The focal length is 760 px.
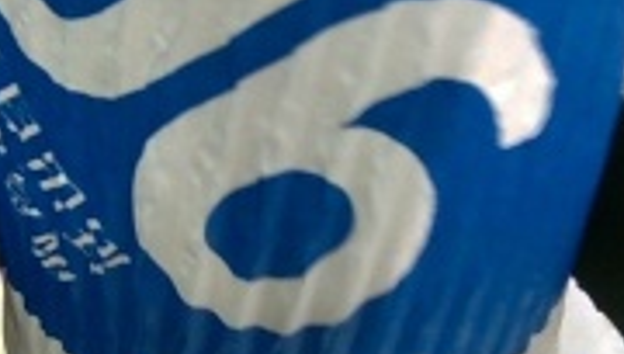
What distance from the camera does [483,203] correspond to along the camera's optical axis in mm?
69

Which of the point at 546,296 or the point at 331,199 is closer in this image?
the point at 331,199

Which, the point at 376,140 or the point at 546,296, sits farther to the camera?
the point at 546,296

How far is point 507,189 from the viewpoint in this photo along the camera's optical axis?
0.07 metres

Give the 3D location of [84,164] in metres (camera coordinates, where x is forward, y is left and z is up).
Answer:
(0.064, 0.020, 0.001)

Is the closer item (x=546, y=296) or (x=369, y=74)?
(x=369, y=74)

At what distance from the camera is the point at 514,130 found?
0.216 feet

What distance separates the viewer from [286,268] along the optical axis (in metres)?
0.07

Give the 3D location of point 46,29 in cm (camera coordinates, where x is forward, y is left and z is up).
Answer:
(5.8, 2.1, 1.2)

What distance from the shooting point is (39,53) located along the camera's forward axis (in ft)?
0.20

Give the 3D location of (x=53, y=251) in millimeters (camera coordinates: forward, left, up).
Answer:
(71, 25, -7)

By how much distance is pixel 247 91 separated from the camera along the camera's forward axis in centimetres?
5.8

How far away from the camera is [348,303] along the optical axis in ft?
0.23

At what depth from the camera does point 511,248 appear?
0.244ft

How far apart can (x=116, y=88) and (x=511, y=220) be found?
0.04 m

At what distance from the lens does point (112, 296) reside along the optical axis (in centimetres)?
7.1

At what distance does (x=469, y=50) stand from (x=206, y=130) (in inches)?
0.83

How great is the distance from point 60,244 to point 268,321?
0.02 metres

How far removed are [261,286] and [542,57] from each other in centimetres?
3.0

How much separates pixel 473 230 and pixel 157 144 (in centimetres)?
2.9

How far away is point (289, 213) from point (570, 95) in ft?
0.09
